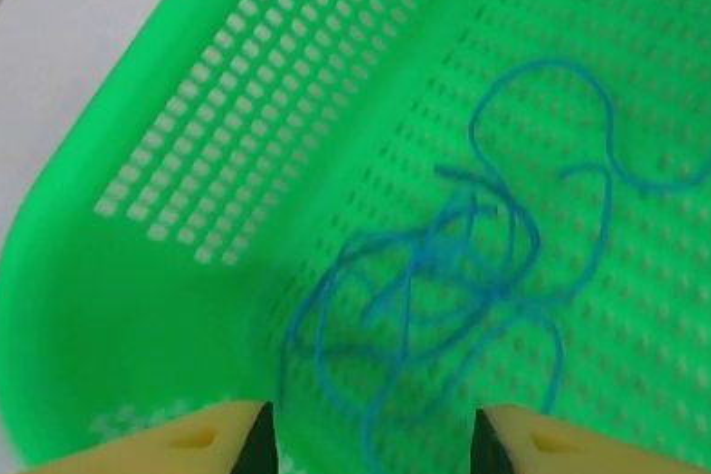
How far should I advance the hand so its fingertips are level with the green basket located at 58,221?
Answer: 13.6 cm
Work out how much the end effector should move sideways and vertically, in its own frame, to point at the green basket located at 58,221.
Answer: Left by 10.5 cm and down by 4.6 cm
